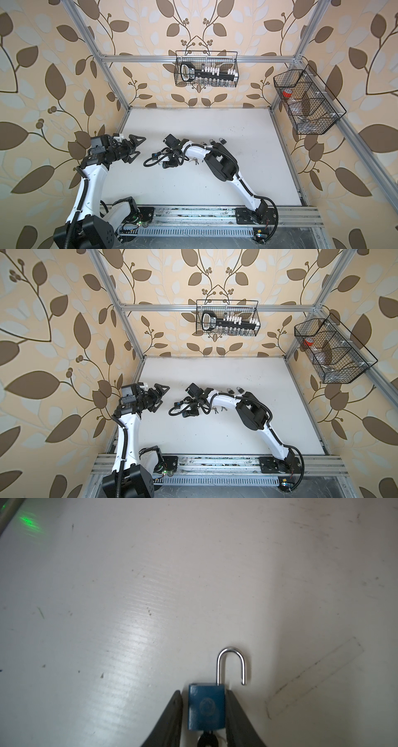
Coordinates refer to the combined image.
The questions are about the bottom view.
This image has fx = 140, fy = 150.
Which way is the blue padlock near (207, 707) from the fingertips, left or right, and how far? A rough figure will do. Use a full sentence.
To be in line with the blue padlock near (207, 707), the fingertips should slide 3 mm to the right.
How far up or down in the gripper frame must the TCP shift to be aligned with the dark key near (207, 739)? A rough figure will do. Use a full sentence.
Looking through the wrist camera, the vertical separation between the gripper's forward line and the dark key near (207, 739) is 18 mm down.
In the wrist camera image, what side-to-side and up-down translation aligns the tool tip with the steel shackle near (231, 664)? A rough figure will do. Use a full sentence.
Aiming the tool tip at the steel shackle near (231, 664) without moving forward requires 22 mm to the right and 12 mm up.
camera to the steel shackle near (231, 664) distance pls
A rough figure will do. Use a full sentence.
The distance between the camera and the steel shackle near (231, 664) comes out to 105 mm.
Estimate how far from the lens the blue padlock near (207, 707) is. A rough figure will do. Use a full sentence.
Looking through the camera, the blue padlock near (207, 707) is about 89 mm away.
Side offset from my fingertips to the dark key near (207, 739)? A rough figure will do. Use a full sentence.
The left/right gap between the gripper fingers and the dark key near (207, 739) measures 3 mm to the right.
